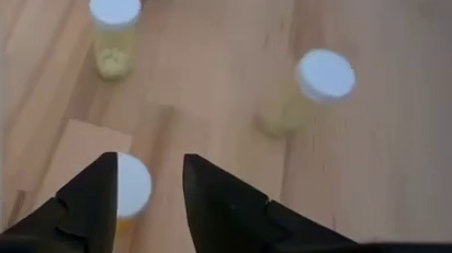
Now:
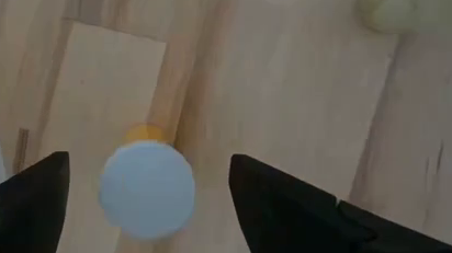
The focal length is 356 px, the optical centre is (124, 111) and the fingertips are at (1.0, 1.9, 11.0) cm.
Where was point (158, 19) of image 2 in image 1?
[128, 120]
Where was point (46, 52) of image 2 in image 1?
[48, 136]
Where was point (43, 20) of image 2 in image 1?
[49, 116]
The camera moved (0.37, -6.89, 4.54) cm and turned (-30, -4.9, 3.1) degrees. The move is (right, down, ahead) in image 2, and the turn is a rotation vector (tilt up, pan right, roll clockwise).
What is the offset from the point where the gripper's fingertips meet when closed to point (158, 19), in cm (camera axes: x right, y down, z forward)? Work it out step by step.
Match in image 1: (128, 120)
Lens distortion: small
Corrected for the turn = (128, 120) rotated by (30, 4.9, -3.1) degrees = (157, -84)
Disparity in y = -84 - 19 = -103 px
Pixels from centre = -84 - 111 = -195 px
Depth = (focal length * move down - pixels from centre * move ahead) / disparity = (356 * (-6.89) - (-195) * 4.54) / (-103) = (-2452.84 - (-885.3)) / (-103) = -1567.54 / (-103) = 15.2 cm
Right of the camera = (x - centre x) * depth / focal length = (158 - 124) * 15.2 / 356 = 1.5 cm
Down from the camera = (y - centre y) * depth / focal length = (19 - 111) * 15.2 / 356 = -3.9 cm
Offset = (right, down, depth) - fingertips = (1.5, -3.9, 15.2) - (1.0, 1.9, 11.0) = (0.5, -5.8, 4.2) cm
Between the fingers? no
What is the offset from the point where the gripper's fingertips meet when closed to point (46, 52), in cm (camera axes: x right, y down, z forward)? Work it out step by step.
Match in image 1: (48, 136)
Lens distortion: small
Corrected for the turn = (48, 136) rotated by (30, 4.9, -3.1) degrees = (70, -57)
Disparity in y = -57 - 52 = -109 px
Pixels from centre = -57 - 111 = -168 px
Depth = (focal length * move down - pixels from centre * move ahead) / disparity = (356 * (-6.89) - (-168) * 4.54) / (-109) = (-2452.84 - (-762.72)) / (-109) = -1690.12 / (-109) = 15.5 cm
Right of the camera = (x - centre x) * depth / focal length = (46 - 124) * 15.5 / 356 = -3.4 cm
Down from the camera = (y - centre y) * depth / focal length = (52 - 111) * 15.5 / 356 = -2.6 cm
Offset = (right, down, depth) - fingertips = (-3.4, -2.6, 15.5) - (1.0, 1.9, 11.0) = (-4.4, -4.5, 4.5) cm
Between the fingers? no
